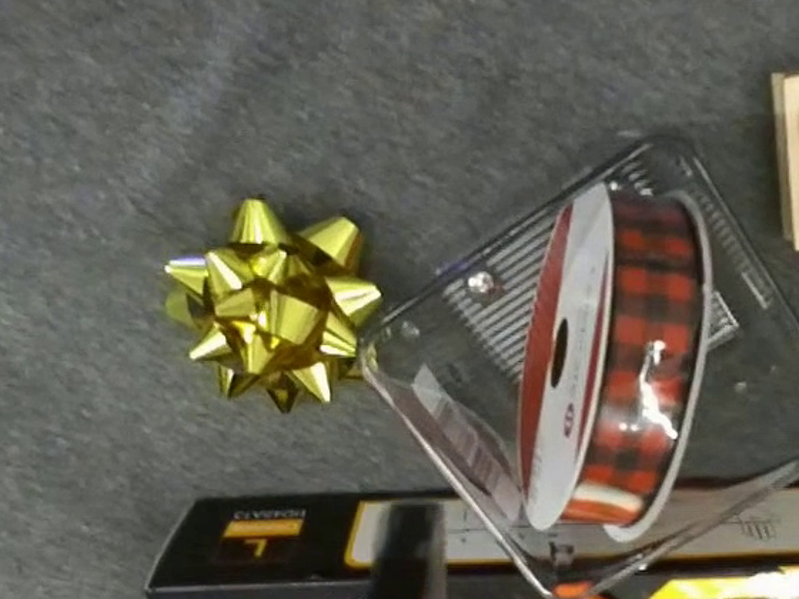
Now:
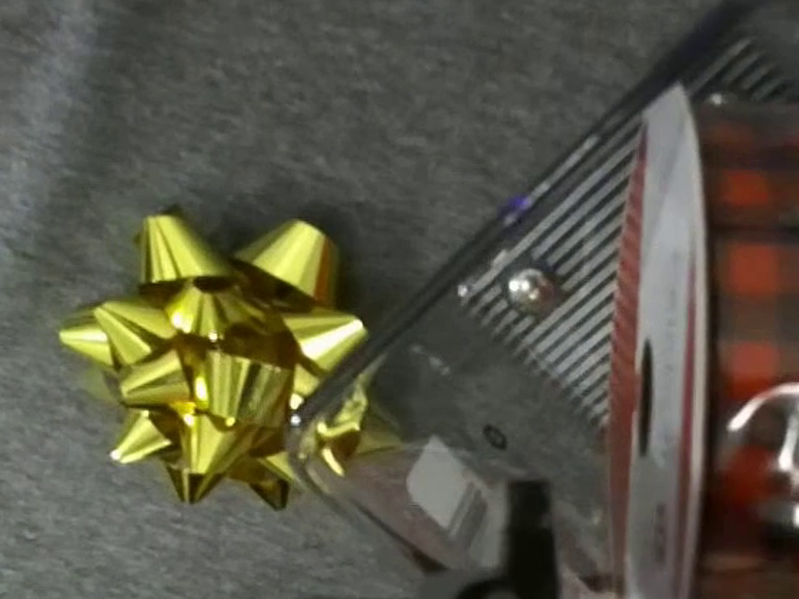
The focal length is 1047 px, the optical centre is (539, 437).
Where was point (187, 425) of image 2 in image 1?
[245, 341]
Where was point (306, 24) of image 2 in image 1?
[369, 96]
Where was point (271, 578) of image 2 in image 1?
[263, 466]
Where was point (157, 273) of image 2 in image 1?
[247, 237]
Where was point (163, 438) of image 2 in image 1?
[227, 347]
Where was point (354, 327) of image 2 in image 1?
[368, 290]
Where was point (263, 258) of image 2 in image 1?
[315, 238]
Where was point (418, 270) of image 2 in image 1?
[411, 261]
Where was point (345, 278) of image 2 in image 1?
[364, 259]
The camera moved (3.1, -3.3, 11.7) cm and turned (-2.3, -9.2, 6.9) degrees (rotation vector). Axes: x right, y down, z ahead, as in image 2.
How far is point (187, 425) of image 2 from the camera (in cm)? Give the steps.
Match in image 1: (245, 341)
Lens distortion: small
With the camera's turn undone = (245, 341) rotated by (2.3, 9.2, -6.9) degrees = (407, 327)
Parallax in x = 407 − 187 = 220 px
Pixels from centre = 407 − 539 = -132 px
Depth = (focal length × move right − pixels from centre × move ahead) / parallax = (1047 × 3.1 − (-132) × 11.7) / 220 = (3245.7 − (-1544.4)) / 220 = 4790.1 / 220 = 21.8 cm
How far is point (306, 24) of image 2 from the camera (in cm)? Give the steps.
Match in image 1: (369, 96)
Lens distortion: small
With the camera's turn undone = (369, 96) rotated by (2.3, 9.2, -6.9) degrees = (495, 68)
Parallax in x = 495 − 306 = 189 px
Pixels from centre = 495 − 539 = -44 px
Depth = (focal length × move right − pixels from centre × move ahead) / parallax = (1047 × 3.1 − (-44) × 11.7) / 189 = (3245.7 − (-514.8)) / 189 = 3760.5 / 189 = 19.9 cm
